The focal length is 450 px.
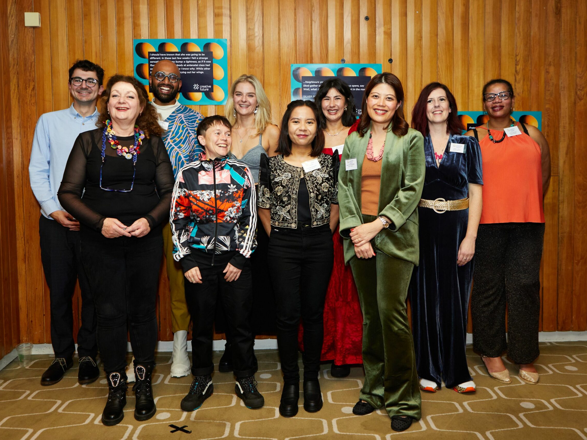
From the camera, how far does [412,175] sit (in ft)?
7.63

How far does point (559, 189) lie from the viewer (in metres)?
3.61

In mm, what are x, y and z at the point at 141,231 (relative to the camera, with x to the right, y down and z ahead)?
(-814, 62, 2370)

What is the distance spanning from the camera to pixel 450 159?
2583mm

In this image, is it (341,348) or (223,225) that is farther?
(341,348)

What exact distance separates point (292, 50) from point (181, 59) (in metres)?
0.85

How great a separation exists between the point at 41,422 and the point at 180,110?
205 cm

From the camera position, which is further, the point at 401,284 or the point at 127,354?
the point at 127,354

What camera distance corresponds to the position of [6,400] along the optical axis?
2.66 meters

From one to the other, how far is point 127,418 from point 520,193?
271 centimetres

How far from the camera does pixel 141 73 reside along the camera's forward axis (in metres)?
3.39

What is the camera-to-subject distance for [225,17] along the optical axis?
3.41 metres

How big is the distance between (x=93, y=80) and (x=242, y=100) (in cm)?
106

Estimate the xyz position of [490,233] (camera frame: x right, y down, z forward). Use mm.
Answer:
(1297, 87, 2964)

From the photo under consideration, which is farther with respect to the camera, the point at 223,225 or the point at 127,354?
the point at 127,354

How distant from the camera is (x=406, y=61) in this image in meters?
3.51

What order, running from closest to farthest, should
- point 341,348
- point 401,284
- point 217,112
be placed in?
point 401,284 < point 341,348 < point 217,112

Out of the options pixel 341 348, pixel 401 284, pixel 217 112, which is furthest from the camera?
pixel 217 112

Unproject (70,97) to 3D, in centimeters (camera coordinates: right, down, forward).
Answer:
(-169, -93, 336)

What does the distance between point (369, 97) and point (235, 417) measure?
1.89m

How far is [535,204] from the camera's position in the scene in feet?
9.55

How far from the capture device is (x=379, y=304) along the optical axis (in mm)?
2373

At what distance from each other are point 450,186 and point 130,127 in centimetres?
186
